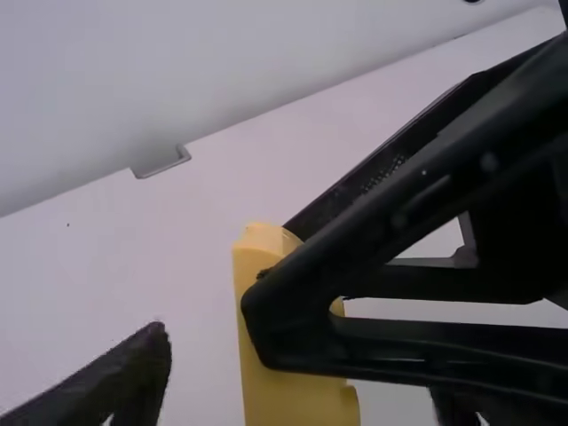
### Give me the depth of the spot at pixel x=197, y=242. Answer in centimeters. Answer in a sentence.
The depth of the spot at pixel x=197, y=242 is 32.2 cm.

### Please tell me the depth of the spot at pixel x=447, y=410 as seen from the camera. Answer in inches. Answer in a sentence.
From where the picture was taken, the spot at pixel x=447, y=410 is about 3.2 in away.

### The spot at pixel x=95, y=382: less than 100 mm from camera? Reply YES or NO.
YES

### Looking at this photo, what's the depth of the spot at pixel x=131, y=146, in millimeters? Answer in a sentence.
Measured from the camera, the spot at pixel x=131, y=146 is 415 mm away.

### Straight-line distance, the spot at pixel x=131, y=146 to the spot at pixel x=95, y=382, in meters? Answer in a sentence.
A string stretched from the spot at pixel x=131, y=146 to the spot at pixel x=95, y=382 would measure 0.402 m.

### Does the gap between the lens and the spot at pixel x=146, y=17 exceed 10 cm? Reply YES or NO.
YES

